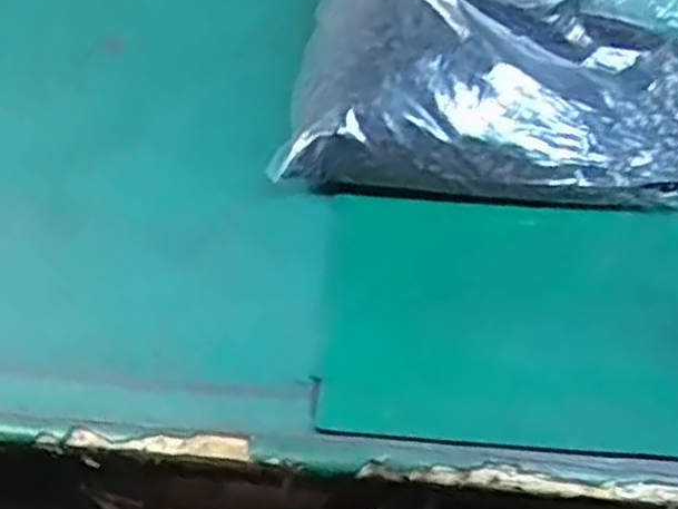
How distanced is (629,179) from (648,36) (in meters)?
0.108

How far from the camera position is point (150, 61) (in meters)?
0.743

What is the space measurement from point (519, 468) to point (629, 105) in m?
0.272

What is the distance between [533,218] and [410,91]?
0.128 m

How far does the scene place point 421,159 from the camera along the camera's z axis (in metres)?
0.585

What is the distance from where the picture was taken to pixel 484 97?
58.6 cm

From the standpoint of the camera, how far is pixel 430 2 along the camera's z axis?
0.602 meters

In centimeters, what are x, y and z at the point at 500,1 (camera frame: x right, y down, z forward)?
(11.1, -17.4, 61.0)

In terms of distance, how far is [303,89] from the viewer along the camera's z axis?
2.091 ft

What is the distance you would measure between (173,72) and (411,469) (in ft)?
1.317

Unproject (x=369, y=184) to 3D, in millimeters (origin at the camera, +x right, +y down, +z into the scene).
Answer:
(21, -49, 611)

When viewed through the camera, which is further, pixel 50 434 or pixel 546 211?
pixel 546 211

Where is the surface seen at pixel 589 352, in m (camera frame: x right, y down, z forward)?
(0.166, 0.065, 0.571)

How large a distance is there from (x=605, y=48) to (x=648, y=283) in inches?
6.72

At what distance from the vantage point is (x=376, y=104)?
23.03 inches

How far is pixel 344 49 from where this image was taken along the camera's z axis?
60.7 centimetres

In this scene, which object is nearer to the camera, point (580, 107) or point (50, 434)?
point (50, 434)

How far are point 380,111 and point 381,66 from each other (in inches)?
1.27

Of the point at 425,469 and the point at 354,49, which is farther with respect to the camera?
the point at 354,49

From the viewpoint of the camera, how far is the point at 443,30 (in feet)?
1.954

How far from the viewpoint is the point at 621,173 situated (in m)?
0.595
